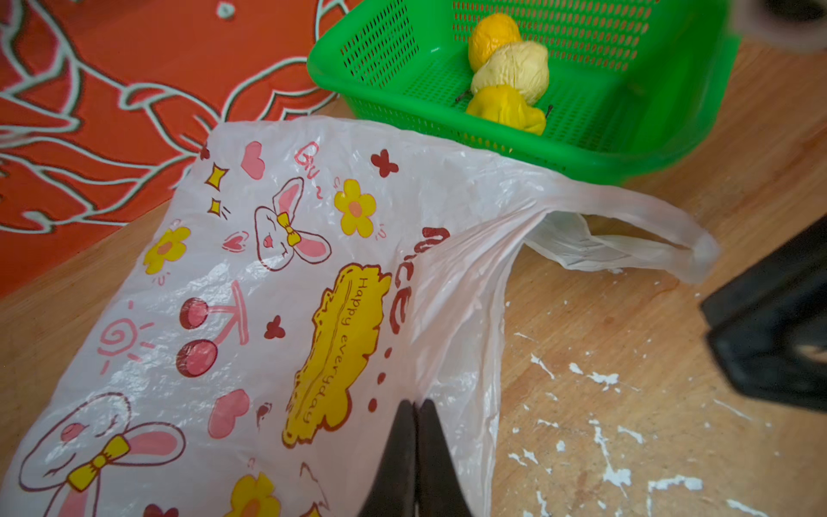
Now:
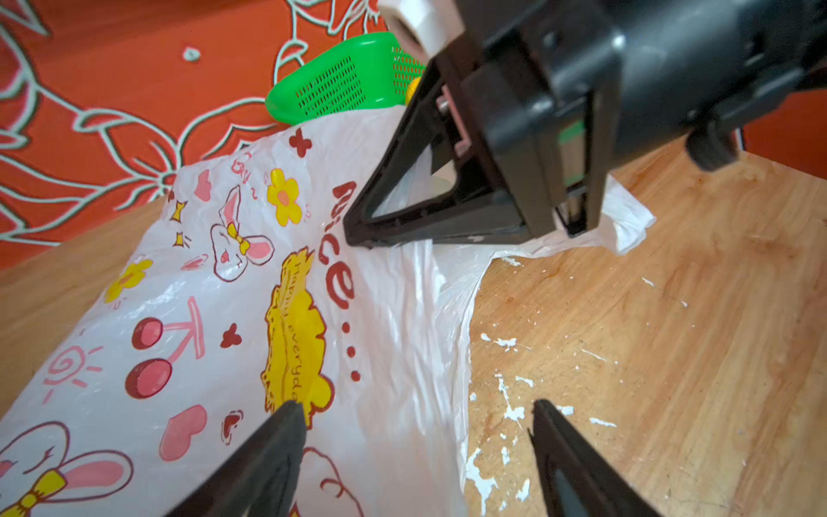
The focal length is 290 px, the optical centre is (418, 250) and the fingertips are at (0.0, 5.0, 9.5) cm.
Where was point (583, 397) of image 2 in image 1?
[717, 468]
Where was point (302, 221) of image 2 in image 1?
[372, 237]
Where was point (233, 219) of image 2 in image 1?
[288, 210]
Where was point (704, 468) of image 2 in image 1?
out of view
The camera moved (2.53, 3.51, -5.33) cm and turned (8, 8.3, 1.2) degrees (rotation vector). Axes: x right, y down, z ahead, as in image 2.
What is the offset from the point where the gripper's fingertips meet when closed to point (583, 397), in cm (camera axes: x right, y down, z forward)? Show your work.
Same point in image 1: (717, 468)
Lens distortion: small
With the camera's turn undone = (717, 468) rotated by (-8, -8.3, -1.2) degrees = (672, 497)
Parallax in y = 497 - 397 = 100 px
Pixels from centre = 497 - 250 = 247 px
Depth = (focal length × move down - pixels from centre × move ahead) / parallax = (290 × 3.51 - 247 × (-5.33)) / 100 = (1017.9 - (-1316.51)) / 100 = 2334.41 / 100 = 23.3 cm
Right of the camera ≈ 13.2 cm
Down from the camera ≈ 11.1 cm
From the fingertips = (right, down, depth) - fingertips = (13.2, 11.1, 23.3) - (0.0, 5.0, 9.5) = (13.2, 6.1, 13.8) cm
Is that point where the fingertips would close? no
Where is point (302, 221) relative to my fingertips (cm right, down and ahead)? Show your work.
Same point in image 1: (372, 237)
Lens distortion: small
With the camera's turn undone = (372, 237) rotated by (-8, -8.3, -1.2) degrees = (327, 279)
Parallax in y = 279 - 221 = 58 px
Pixels from centre = 279 - 250 = 29 px
Depth = (focal length × move down - pixels from centre × move ahead) / parallax = (290 × 3.51 - 29 × (-5.33)) / 58 = (1017.9 - (-154.57)) / 58 = 1172.47 / 58 = 20.2 cm
Right of the camera ≈ -8.2 cm
Down from the camera ≈ -1.9 cm
From the fingertips = (right, down, depth) - fingertips = (-8.2, -1.9, 20.2) - (0.0, 5.0, 9.5) = (-8.2, -6.9, 10.7) cm
Is that point where the fingertips would close? no
